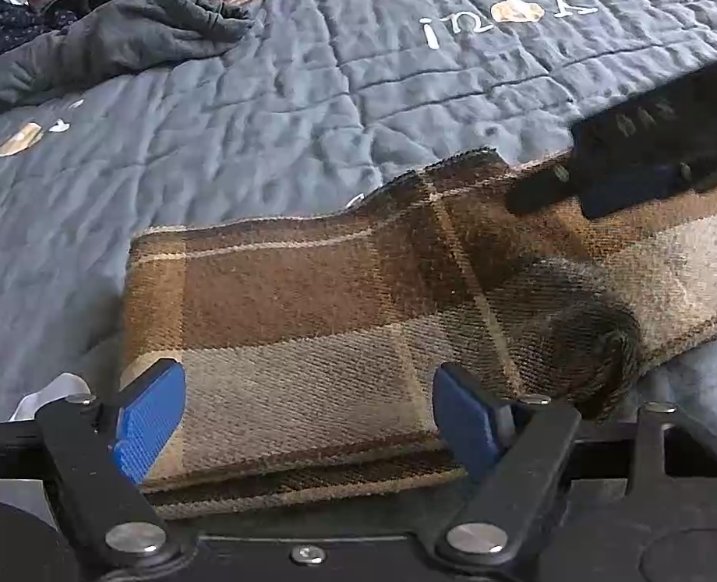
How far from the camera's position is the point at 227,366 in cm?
27.4

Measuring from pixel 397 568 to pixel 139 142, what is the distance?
1.636 feet

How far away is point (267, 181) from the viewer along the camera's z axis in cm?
41.6

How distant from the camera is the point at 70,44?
572 millimetres

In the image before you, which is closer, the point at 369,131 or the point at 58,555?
the point at 58,555

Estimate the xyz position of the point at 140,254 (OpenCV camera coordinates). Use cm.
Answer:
(-12.7, -2.0, 32.6)

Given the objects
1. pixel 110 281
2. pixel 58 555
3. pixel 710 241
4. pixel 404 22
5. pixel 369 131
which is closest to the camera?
pixel 58 555

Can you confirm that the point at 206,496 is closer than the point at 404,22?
Yes

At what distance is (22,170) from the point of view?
495 millimetres

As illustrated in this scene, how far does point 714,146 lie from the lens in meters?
0.16

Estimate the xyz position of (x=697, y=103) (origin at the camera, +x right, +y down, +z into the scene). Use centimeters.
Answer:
(10.5, -5.4, 15.0)

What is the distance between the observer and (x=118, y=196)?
0.44m

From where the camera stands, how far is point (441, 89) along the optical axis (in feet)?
1.52

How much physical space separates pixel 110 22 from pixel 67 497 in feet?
2.08

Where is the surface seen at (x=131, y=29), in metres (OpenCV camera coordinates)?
(-0.247, -0.284, 0.560)

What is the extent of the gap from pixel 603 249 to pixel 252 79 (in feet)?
1.24

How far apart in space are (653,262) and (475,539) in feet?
0.83

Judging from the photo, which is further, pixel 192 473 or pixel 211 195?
pixel 211 195

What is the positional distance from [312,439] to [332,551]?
17.9cm

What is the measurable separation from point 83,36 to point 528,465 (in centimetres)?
66.9

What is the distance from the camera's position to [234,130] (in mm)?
469

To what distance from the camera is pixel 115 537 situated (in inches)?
2.43

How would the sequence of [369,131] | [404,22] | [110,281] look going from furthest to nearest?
[404,22]
[369,131]
[110,281]
